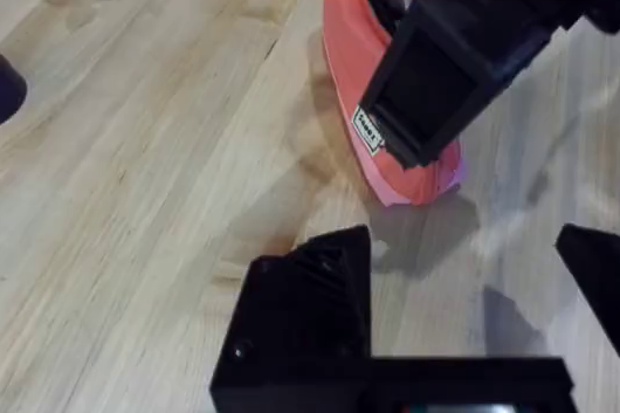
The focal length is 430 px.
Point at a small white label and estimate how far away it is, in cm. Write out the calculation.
Location: (365, 130)
Edge pixels: (356, 111), (378, 148)
Size in the image = sqrt((378 - 356)^2 + (148 - 111)^2) = 43 px
Physical size: about 3.4 cm
Depth = focal length * physical size / size in the image = 430 * 3.4 / 43 = 34.0 cm
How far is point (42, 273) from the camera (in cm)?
29.5
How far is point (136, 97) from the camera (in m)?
0.368
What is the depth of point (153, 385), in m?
0.269
